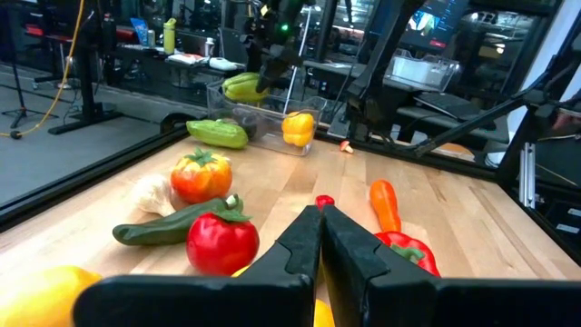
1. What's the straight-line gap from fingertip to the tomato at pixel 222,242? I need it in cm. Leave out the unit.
19.3
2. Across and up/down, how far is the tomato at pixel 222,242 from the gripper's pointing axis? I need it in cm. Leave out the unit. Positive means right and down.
[-7.8, 10.8]
